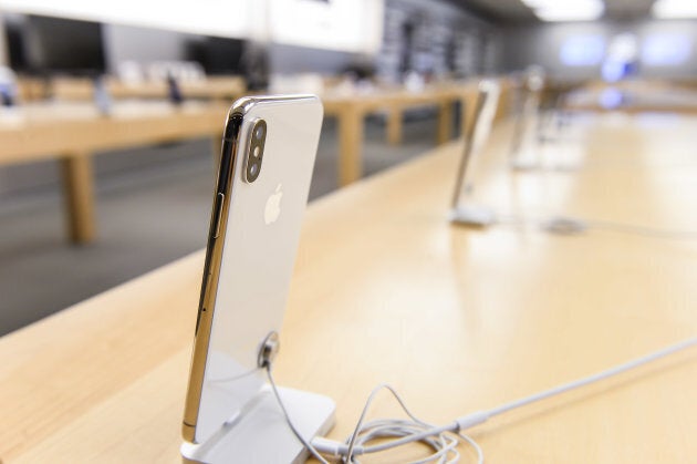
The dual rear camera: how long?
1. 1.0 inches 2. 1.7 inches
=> 1. 1.0 inches
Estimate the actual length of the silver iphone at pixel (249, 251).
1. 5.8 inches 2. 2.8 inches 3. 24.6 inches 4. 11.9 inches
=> 1. 5.8 inches
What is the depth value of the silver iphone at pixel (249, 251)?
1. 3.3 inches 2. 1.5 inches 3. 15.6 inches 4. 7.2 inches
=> 3. 15.6 inches
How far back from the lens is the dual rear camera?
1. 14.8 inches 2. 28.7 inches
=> 1. 14.8 inches
